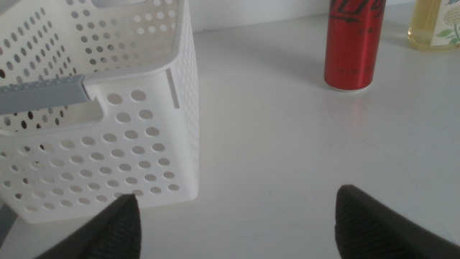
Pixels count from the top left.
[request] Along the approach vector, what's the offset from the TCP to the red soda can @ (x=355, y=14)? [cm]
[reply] About 24.0 cm.
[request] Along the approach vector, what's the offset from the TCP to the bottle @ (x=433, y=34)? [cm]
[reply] About 34.5 cm.
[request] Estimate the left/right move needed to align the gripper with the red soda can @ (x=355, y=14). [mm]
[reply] About 120 mm right, I think.
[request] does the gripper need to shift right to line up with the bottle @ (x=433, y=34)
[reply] Yes
